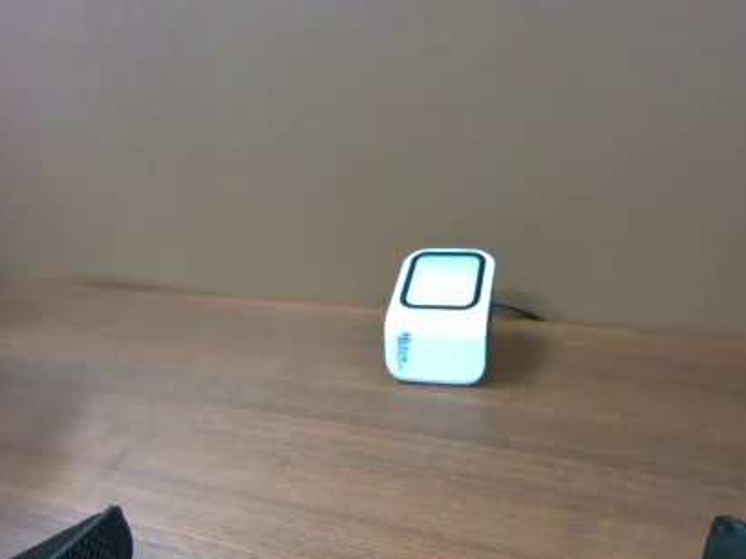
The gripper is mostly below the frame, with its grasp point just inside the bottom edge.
the white scanner side relative to gripper (left/right)	Right
TCP to the white scanner along tool axis	416 millimetres
